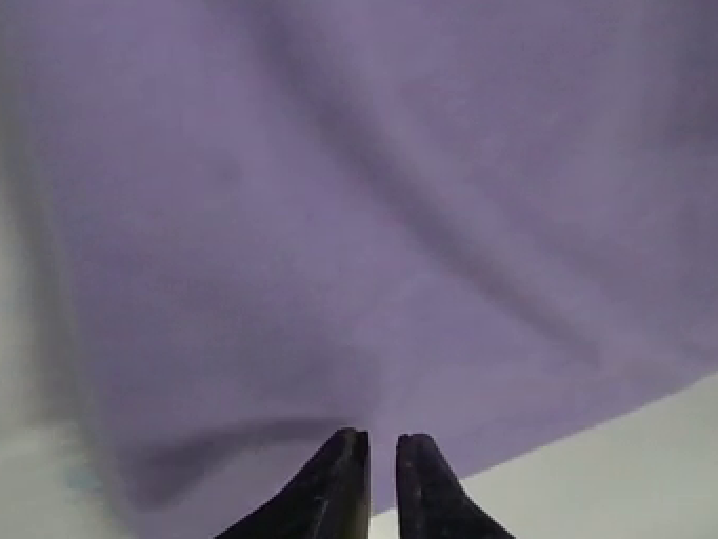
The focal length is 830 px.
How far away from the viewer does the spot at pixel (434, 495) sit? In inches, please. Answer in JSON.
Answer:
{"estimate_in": 4.1}
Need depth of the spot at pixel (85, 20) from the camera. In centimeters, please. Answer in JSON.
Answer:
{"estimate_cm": 11.8}
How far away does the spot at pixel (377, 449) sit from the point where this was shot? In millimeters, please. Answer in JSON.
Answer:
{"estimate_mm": 181}
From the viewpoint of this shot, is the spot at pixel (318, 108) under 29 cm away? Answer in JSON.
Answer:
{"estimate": true}
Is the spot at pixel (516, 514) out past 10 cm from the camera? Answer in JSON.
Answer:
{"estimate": true}
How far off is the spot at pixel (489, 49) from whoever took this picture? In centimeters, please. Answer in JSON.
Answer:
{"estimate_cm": 15.3}
